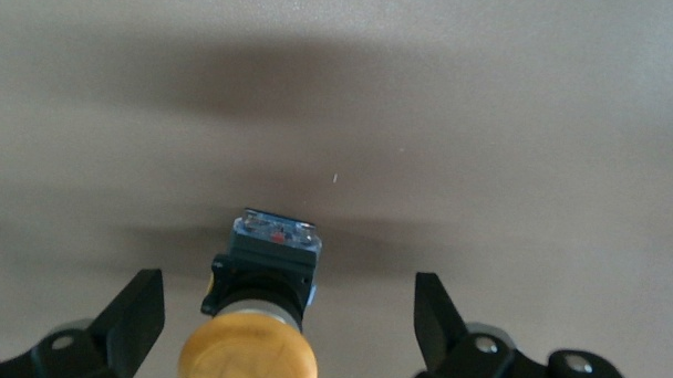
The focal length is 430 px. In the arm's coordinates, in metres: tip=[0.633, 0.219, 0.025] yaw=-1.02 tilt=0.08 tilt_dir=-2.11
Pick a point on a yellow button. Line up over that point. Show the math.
Yellow button: pixel (247, 358)
Where the gripper would land: (293, 283)
Error right in the picture ≈ -0.011 m
Error up in the picture ≈ 0.008 m, ignoring height (the point only appears below the landing spot because of the viewpoint)
Picture right, in the arm's axes = (cos(yaw), sin(yaw)) = (cos(-1.02), sin(-1.02)) = (0.523, -0.852)
Picture up, in the arm's axes = (-sin(yaw), cos(yaw)) = (0.852, 0.523)
Move = error right × picture right + error up × picture up = -0.011 × (0.523, -0.852) + 0.008 × (0.852, 0.523) = (0.001, 0.014) m
New position = tip + move = (0.633, 0.219) + (0.001, 0.014) = (0.634, 0.233) m
Distance to move = √(0.001² + 0.014²) = 0.014 m
Lined up before moving (within 0.02 m)? 0.014 < 0.02, so yes
